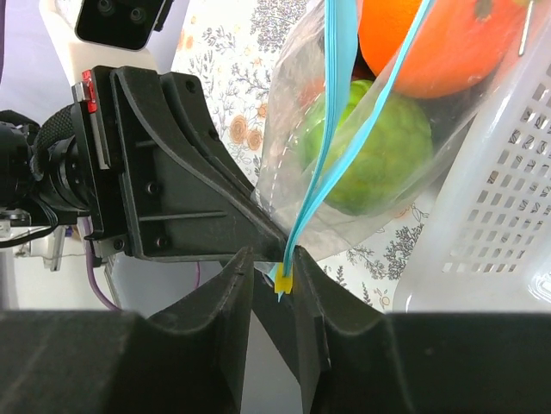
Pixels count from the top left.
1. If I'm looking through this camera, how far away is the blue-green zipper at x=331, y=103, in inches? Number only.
4.5
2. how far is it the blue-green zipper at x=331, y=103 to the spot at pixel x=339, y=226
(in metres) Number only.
0.074
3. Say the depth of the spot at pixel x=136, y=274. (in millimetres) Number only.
767
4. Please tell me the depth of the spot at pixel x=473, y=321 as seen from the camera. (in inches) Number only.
1.3
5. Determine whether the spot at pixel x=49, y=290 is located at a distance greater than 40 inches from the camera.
yes
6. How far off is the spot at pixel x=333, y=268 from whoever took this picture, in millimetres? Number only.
353
